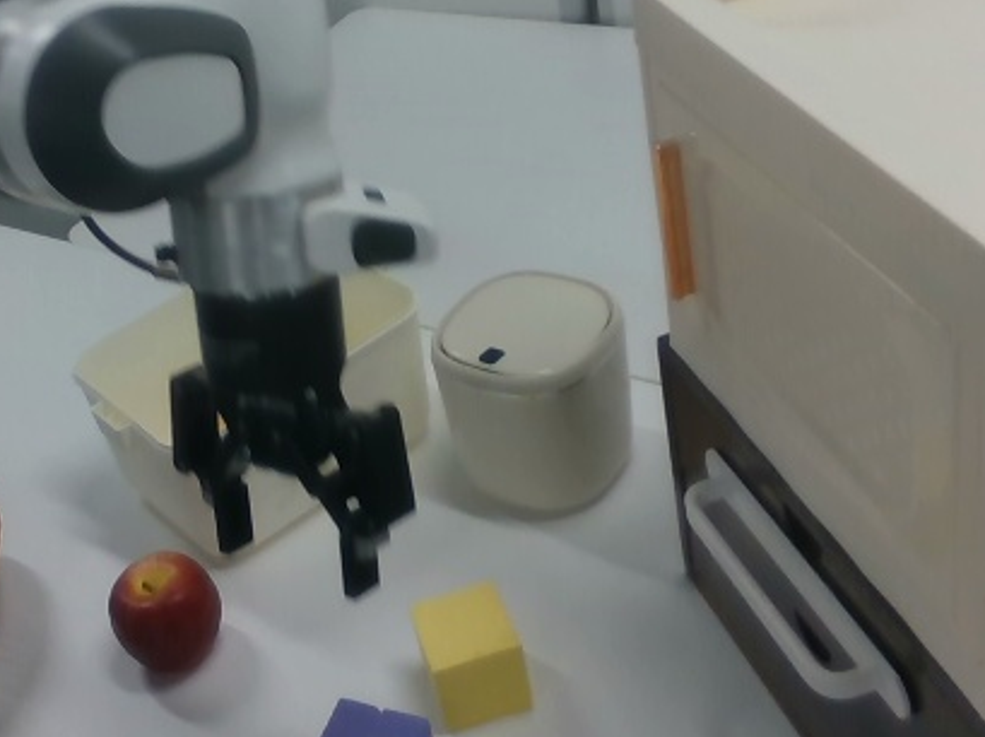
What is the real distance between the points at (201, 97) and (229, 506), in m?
0.270
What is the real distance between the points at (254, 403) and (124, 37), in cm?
22.6
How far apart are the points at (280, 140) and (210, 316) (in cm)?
9.7
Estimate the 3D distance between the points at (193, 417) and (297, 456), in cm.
8.5
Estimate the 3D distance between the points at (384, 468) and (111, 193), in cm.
19.9
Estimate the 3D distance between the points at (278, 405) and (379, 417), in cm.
5.7
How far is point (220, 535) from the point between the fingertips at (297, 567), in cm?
4.9
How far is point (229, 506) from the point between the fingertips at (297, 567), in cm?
5.1
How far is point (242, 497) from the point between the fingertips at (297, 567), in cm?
5.2
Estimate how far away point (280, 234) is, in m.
0.685
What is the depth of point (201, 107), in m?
0.623
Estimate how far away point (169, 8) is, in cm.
62.8
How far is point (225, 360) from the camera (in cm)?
71.7
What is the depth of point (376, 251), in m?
0.700
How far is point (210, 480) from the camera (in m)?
0.793
